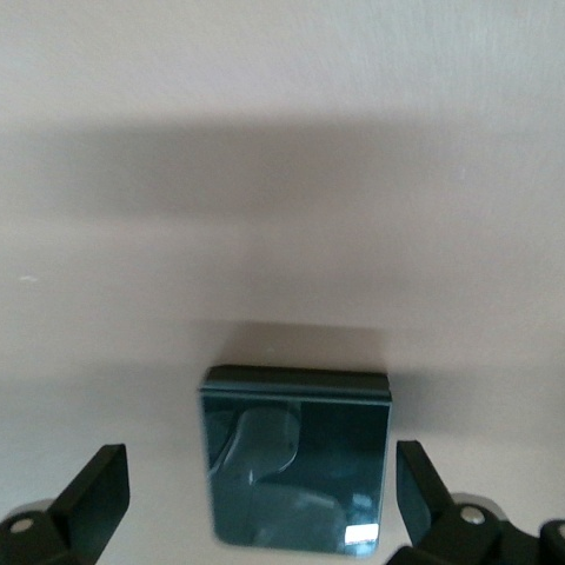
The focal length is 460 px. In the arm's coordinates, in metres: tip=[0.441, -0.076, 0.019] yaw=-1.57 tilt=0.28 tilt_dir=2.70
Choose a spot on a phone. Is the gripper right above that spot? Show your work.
Phone: at (296, 459)
Going straight down, the gripper lands at: (267, 430)
Error right in the image ≈ 0.011 m
Error up in the image ≈ -0.013 m
Image right, in the arm's axes = (cos(yaw), sin(yaw)) = (cos(-1.57), sin(-1.57)) = (0.001, -1.000)
Image up, in the arm's axes = (-sin(yaw), cos(yaw)) = (1.000, 0.001)
Move = error right × image right + error up × image up = 0.011 × (0.001, -1.000) + (-0.013) × (1.000, 0.001) = (-0.013, -0.011) m
Target = tip + move = (0.441, -0.076) + (-0.013, -0.011) = (0.428, -0.087) m
Length of the move = √((-0.013)² + (-0.011)²) = 0.017 m
Lined up (within 0.02 m)? 0.017 < 0.02, so yes
